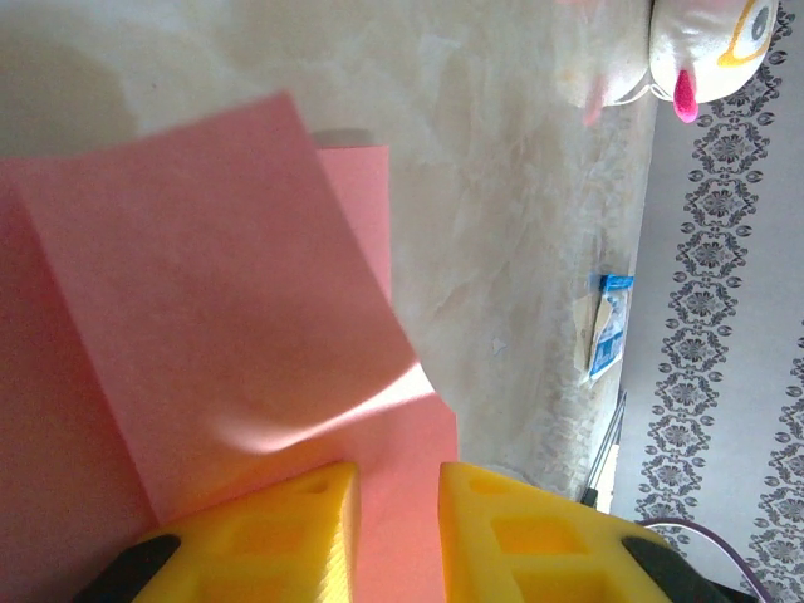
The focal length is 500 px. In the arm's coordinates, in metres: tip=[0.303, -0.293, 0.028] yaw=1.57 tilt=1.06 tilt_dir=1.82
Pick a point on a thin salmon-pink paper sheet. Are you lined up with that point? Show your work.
Thin salmon-pink paper sheet: at (249, 352)
Where the gripper would land if lowered straight down: (357, 471)
Offset right in the image ≈ -0.022 m
Offset up in the image ≈ 0.031 m
Image right, in the arm's axes = (cos(yaw), sin(yaw)) = (cos(1.57), sin(1.57)) = (0.001, 1.000)
Image up, in the arm's axes = (-sin(yaw), cos(yaw)) = (-1.000, 0.001)
Move = offset right * image right + offset up * image up = -0.022 * (0.001, 1.000) + 0.031 * (-1.000, 0.001) = (-0.031, -0.022) m
New position = tip + move = (0.303, -0.293) + (-0.031, -0.022) = (0.272, -0.315) m
Distance to move = sqrt((-0.031)^2 + (-0.022)^2) = 0.038 m
Lined up (within 0.02 m)? 0.038 >= 0.02, so no
